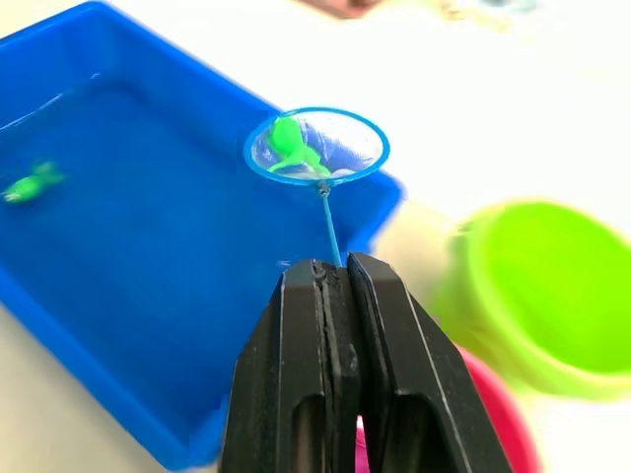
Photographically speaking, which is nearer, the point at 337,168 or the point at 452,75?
the point at 337,168

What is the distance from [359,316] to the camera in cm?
7.3

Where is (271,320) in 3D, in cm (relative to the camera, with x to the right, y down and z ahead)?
(-0.8, 1.5, 6.7)

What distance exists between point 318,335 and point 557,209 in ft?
0.73

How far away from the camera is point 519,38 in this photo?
1.694ft

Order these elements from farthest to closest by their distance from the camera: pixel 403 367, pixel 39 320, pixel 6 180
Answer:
pixel 6 180 > pixel 39 320 > pixel 403 367

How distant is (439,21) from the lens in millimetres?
516

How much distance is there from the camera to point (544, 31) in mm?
532

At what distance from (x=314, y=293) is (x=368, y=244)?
0.517 feet

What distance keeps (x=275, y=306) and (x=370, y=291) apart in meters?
0.02

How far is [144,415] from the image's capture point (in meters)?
0.15

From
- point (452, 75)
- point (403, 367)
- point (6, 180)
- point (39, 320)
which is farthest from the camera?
point (452, 75)

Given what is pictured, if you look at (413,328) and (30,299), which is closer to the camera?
(413,328)

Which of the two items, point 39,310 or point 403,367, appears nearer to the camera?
point 403,367

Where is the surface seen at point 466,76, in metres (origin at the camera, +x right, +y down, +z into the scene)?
(0.182, -0.190, 0.463)

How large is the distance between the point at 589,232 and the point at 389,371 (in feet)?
0.75

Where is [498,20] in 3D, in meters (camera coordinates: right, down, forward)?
(0.255, -0.298, 0.533)

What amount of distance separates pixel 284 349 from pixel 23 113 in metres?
0.35

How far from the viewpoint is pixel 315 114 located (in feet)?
0.70

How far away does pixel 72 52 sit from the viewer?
11.82 inches

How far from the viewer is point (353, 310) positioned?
0.07 m

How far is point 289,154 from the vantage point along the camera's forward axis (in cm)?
19.2

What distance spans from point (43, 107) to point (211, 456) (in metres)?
0.31
